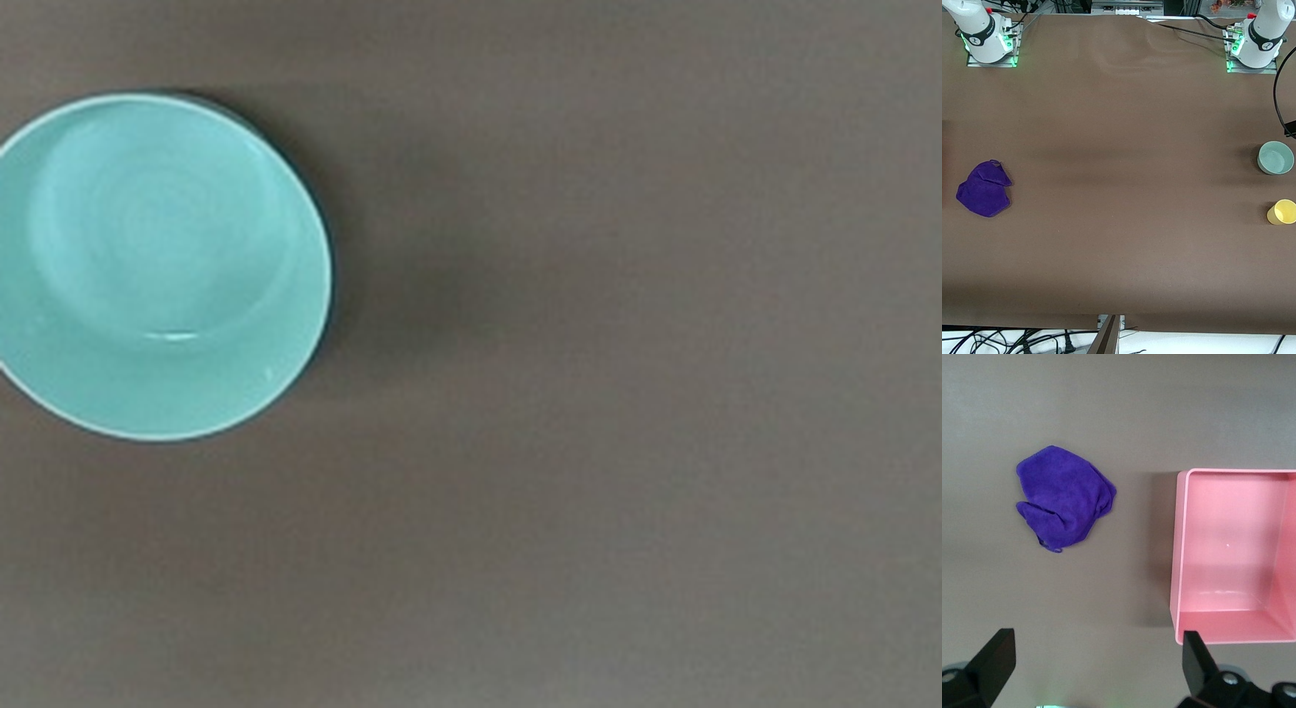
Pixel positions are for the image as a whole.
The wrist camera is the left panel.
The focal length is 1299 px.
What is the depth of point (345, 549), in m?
0.522
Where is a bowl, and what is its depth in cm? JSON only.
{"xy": [148, 265], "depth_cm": 47.3}
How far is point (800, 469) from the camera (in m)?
0.496
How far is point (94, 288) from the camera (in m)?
0.478
